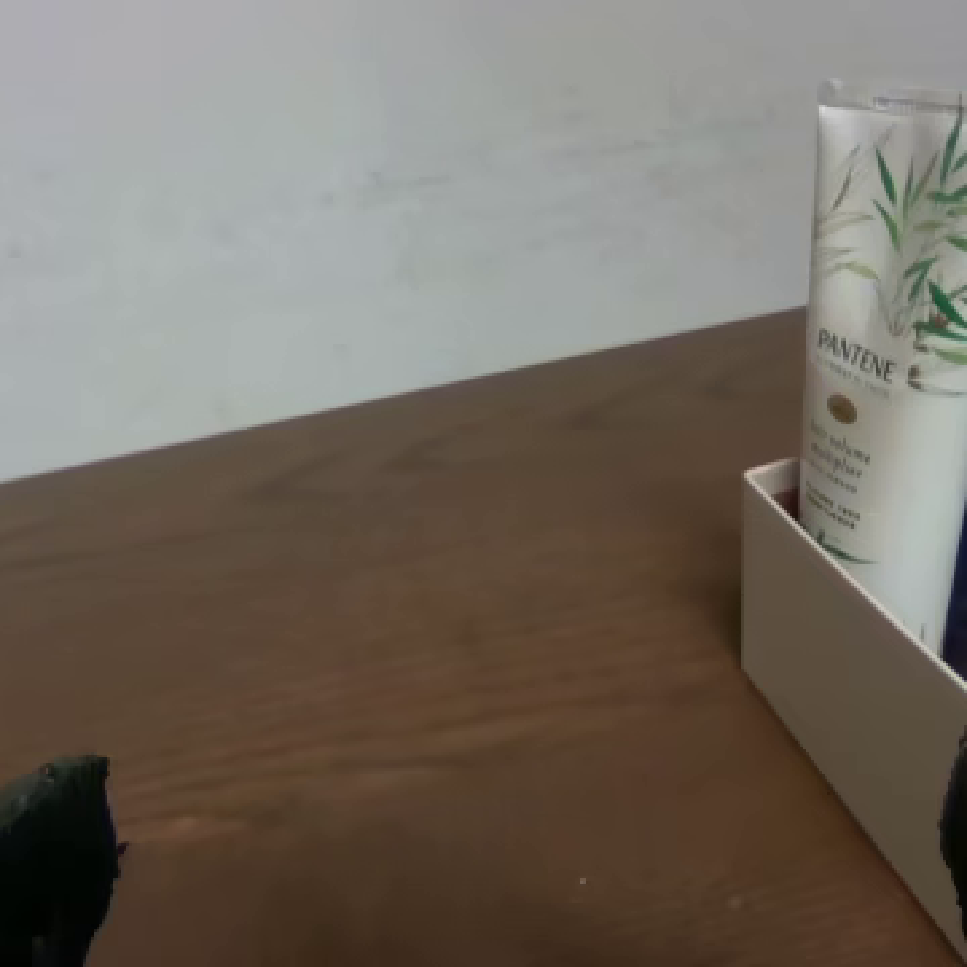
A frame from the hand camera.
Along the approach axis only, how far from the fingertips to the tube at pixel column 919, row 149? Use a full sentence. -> Along where the gripper points, the separation between its tips and the tube at pixel column 919, row 149 is 16.2 centimeters.
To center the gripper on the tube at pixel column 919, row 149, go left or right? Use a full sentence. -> To bring the tool in line with the tube at pixel column 919, row 149, nudge it right.
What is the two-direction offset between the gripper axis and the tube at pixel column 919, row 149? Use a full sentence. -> To line the gripper up with the tube at pixel column 919, row 149 in its own frame, it should move 10.3 centimeters right and 5.2 centimeters up.
